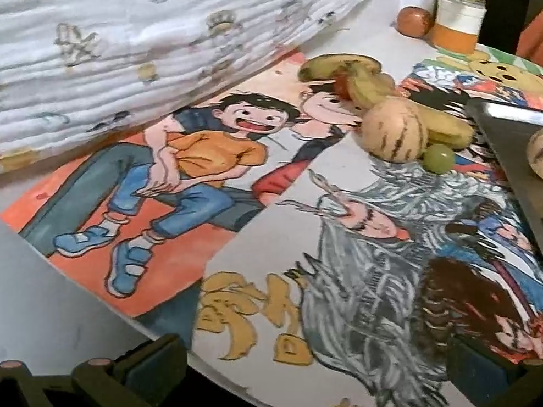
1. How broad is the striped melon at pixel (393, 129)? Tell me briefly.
Maybe 5.3 centimetres.
